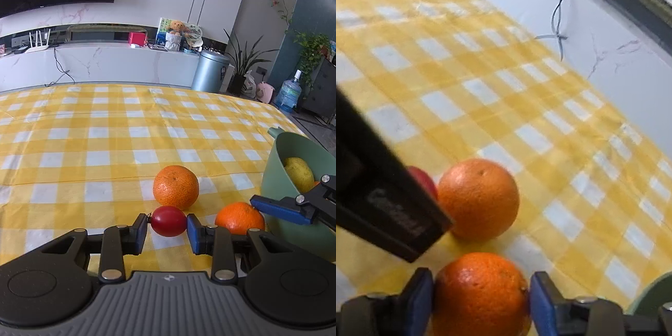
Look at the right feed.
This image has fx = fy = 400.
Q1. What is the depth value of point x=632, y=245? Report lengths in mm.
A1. 320 mm.

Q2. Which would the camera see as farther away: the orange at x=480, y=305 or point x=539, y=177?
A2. Point x=539, y=177.

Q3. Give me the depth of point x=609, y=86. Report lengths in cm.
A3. 164.6 cm.

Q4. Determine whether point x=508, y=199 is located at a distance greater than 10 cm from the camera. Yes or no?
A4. Yes.

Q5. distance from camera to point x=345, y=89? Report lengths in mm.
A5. 266 mm.

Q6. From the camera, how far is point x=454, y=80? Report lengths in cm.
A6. 34.8 cm.

